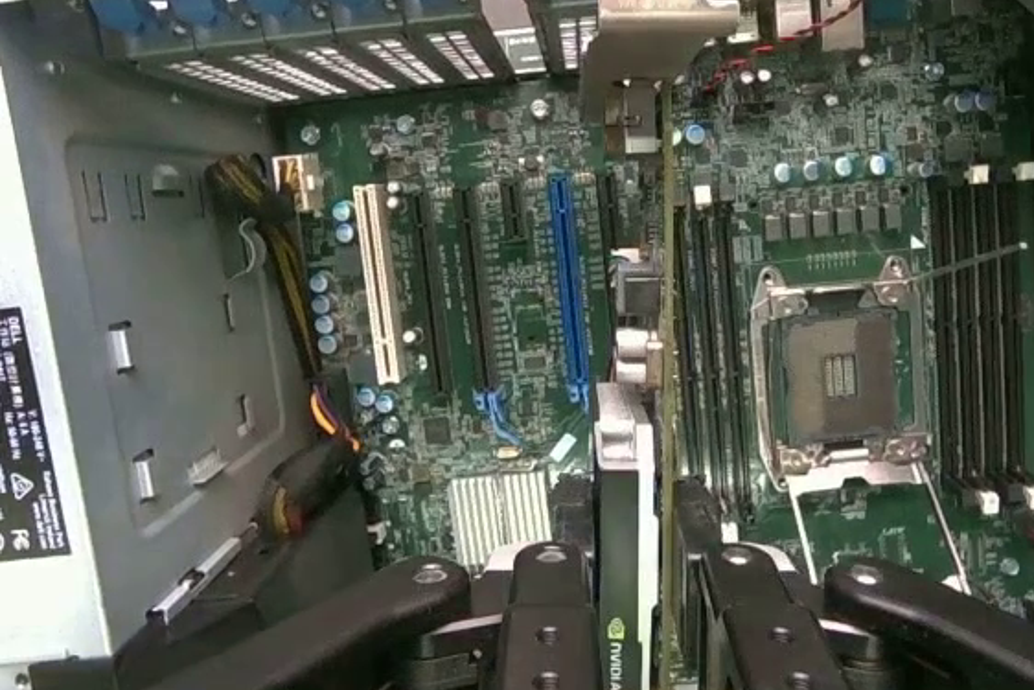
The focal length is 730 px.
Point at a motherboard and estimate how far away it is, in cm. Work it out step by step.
Pixel: (849, 181)
Edges: (315, 319), (1032, 298)
Span in the image = sqrt((1032 - 315)**2 + (319 - 298)**2) = 717 px
Actual span ~ 31.8 cm
Depth = focal length * actual span / span in the image = 730 * 31.8 / 717 = 32.4 cm
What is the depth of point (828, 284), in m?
0.318
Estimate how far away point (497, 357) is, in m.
0.323
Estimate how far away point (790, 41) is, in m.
0.290
